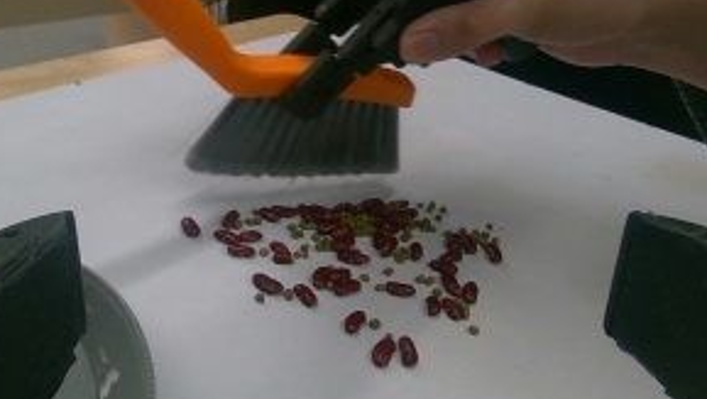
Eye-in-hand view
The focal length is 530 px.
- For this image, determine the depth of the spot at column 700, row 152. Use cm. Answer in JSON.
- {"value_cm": 54.0}
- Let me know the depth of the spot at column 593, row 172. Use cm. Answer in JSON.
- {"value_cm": 45.7}
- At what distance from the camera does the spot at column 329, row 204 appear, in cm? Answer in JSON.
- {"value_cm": 34.0}
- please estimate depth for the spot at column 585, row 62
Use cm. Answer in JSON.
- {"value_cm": 29.7}
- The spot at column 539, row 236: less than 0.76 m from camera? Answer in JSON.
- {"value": true}
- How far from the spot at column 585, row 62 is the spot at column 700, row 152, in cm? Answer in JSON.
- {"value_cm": 31.8}
